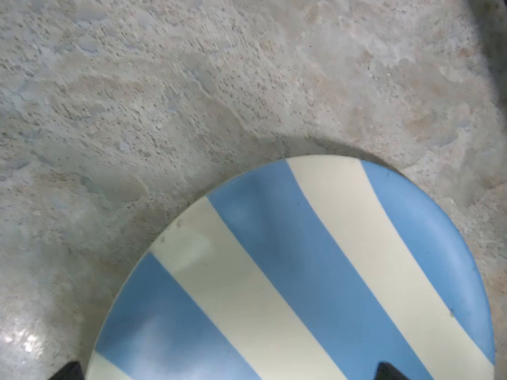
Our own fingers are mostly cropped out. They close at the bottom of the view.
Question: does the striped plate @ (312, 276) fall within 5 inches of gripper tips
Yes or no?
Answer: Yes

